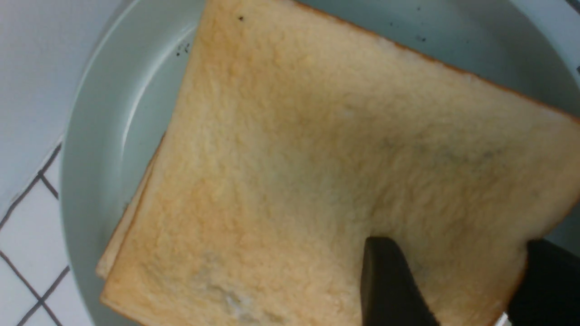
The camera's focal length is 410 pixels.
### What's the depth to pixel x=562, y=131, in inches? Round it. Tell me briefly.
The estimated depth of pixel x=562, y=131 from the camera is 4 inches.

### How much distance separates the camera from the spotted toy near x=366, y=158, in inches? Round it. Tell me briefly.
I can't spot any spotted toy.

